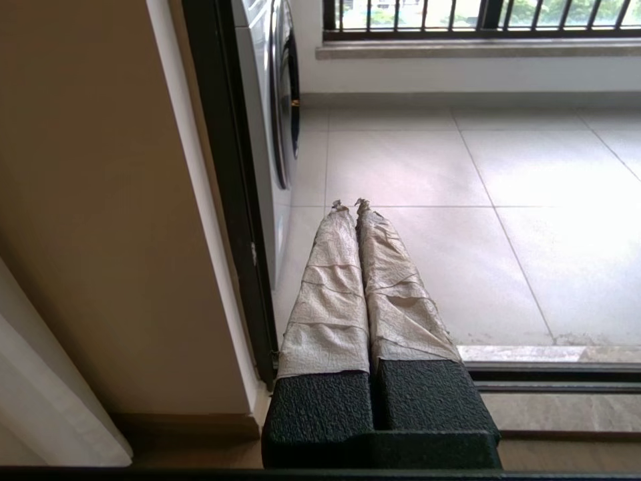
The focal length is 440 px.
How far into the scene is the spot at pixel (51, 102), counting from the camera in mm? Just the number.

403

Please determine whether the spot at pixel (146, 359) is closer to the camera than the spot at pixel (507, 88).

yep

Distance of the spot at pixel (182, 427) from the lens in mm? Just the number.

820

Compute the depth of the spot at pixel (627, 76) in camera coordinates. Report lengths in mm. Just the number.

1926

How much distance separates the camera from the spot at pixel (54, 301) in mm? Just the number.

571

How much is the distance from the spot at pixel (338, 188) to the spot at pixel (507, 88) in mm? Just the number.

1018

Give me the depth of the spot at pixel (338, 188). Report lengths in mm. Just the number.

1520

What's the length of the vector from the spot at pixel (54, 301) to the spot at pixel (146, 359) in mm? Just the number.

164

